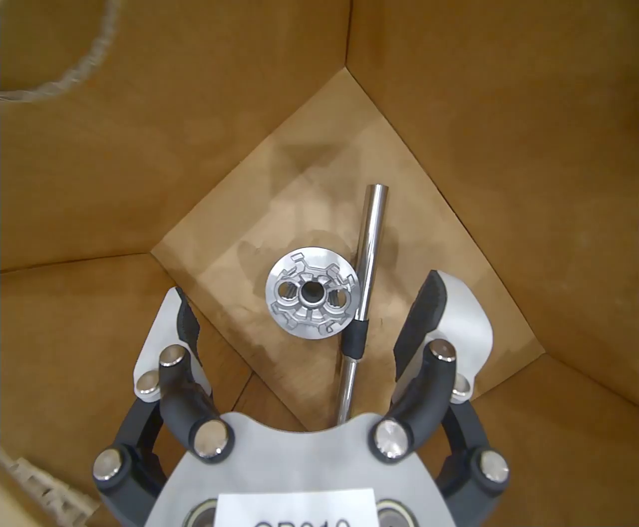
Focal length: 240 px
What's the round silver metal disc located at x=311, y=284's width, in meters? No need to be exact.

0.06

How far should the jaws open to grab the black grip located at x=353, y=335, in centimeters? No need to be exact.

2

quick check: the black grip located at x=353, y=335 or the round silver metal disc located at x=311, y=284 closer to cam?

round silver metal disc

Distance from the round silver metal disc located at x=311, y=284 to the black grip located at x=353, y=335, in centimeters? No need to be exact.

6

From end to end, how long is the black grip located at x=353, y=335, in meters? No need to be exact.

0.03

